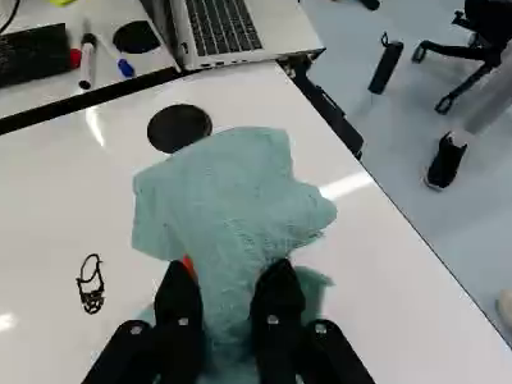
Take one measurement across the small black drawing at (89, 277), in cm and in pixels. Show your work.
Physical size: about 6.1 cm
Opposite edges: (87, 257), (94, 314)
Size in the image = sqrt((94 - 87)^2 + (314 - 257)^2) = 57 px
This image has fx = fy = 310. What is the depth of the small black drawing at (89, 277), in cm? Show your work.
Depth = focal length * physical size / size in the image = 310 * 6.1 / 57 = 33.2 cm
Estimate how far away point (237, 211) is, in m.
0.13
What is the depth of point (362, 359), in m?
0.28
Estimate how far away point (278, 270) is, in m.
0.14
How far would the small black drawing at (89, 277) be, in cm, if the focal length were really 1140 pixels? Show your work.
Depth = focal length * physical size / size in the image = 1140 * 6.1 / 57 = 122.0 cm
